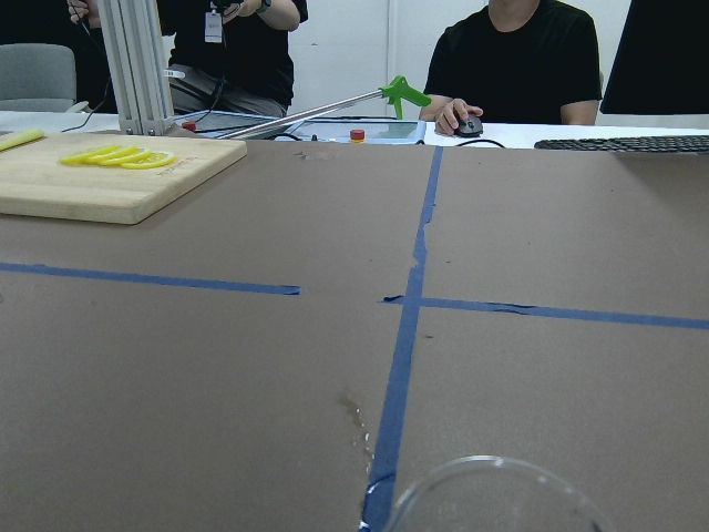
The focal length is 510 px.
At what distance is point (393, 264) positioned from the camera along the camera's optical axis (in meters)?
0.36

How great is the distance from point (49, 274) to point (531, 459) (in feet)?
1.07

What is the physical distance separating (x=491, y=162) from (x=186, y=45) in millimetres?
1371

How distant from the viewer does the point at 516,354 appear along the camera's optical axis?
268 mm

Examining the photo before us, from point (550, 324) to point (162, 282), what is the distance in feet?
0.81

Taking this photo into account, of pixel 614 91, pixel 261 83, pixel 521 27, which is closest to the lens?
pixel 614 91

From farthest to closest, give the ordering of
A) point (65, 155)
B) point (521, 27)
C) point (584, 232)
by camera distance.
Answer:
1. point (521, 27)
2. point (65, 155)
3. point (584, 232)

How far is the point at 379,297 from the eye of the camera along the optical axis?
32.1 cm

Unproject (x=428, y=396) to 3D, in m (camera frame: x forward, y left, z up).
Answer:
(0.240, -0.034, -0.062)

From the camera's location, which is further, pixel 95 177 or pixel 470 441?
pixel 95 177

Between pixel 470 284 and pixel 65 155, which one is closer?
pixel 470 284

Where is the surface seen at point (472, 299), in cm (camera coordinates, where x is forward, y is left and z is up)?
(31.9, -7.3, -2.2)

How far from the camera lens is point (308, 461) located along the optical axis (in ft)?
0.67

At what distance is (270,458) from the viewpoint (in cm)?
20.7

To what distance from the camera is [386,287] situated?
333 millimetres

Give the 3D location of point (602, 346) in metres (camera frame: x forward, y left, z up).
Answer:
(0.274, -0.132, -0.044)

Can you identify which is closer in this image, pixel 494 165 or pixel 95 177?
pixel 95 177

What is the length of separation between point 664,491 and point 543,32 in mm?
1411

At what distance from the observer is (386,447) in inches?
8.34

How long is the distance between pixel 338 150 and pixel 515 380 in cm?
46.2

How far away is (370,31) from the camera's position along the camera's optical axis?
237.5 centimetres

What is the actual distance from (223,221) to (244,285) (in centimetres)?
11.9

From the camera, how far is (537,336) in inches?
11.13
